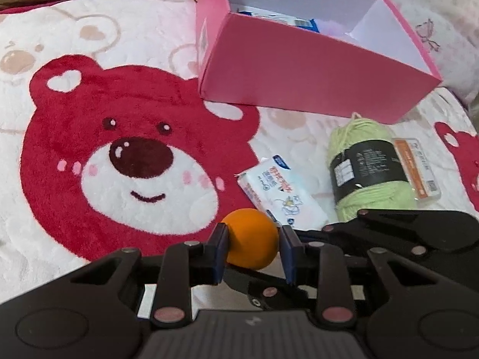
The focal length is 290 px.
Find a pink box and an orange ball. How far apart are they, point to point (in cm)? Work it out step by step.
Pink box: pixel (253, 60), depth ≈ 24.0 cm
Orange ball: pixel (253, 233), depth ≈ 15.5 cm
Offset across the image ≈ 12.9 cm
Depth offset = 24.0 - 15.5 = 8.5 cm
Total distance = √(offset across the image² + depth offset²) = √(12.9² + 8.5²) = 15.4 cm
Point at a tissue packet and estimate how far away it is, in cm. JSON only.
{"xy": [270, 185], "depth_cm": 24.2}
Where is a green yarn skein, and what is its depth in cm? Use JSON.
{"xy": [394, 193], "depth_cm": 22.2}
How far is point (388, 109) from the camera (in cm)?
33.9
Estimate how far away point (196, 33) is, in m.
0.320
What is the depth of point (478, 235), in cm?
11.4
